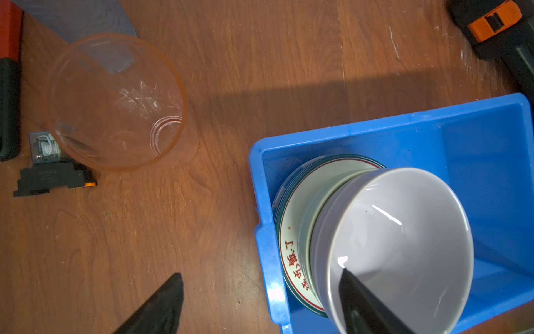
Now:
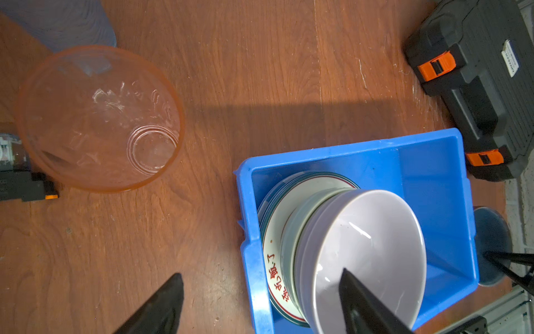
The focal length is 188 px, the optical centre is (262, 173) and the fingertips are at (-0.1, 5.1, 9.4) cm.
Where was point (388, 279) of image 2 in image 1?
[424, 272]
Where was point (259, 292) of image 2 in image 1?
[273, 279]
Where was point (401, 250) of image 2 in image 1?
[439, 238]
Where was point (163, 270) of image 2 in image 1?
[187, 254]
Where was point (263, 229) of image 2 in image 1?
[280, 215]
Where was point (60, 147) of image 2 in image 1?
[80, 132]
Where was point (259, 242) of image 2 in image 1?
[273, 226]
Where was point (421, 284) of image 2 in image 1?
[467, 279]
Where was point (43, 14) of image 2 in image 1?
[69, 17]
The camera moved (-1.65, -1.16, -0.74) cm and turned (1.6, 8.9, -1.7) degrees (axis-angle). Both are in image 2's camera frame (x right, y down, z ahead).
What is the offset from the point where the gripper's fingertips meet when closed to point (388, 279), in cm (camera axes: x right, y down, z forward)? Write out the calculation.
In image 1: (424, 272)
Lens distortion: small
With the camera's turn undone = (424, 272) rotated by (-1.6, -8.9, 1.7) degrees = (378, 272)
Disparity in x = 378 − 388 = -10 px
Pixels from centre = 378 − 262 = 116 px
Depth = (focal length × move right − pixels from centre × move ahead) ÷ disparity = (188 × (-1.65) − 116 × (-0.74)) ÷ (-10) = (-310.2 − (-85.84)) ÷ (-10) = -224.36 ÷ (-10) = 22.4 cm
Right of the camera ≈ 15.1 cm
Down from the camera ≈ 11.7 cm
From the fingertips = (right, down, depth) − fingertips = (15.1, 11.7, 22.4) − (-0.1, 5.1, 9.4) = (15.2, 6.6, 13.0) cm
Between the fingers? no
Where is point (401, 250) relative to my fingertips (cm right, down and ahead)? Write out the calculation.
In image 1: (439, 238)
Lens distortion: small, but non-square pixels can throw off triangulation
Depth ≈ 21.6 cm
Right of the camera ≈ 16.0 cm
Down from the camera ≈ 8.2 cm
From the fingertips = (right, down, depth) − fingertips = (16.0, 8.2, 21.6) − (-0.1, 5.1, 9.4) = (16.1, 3.1, 12.2) cm
Between the fingers? no
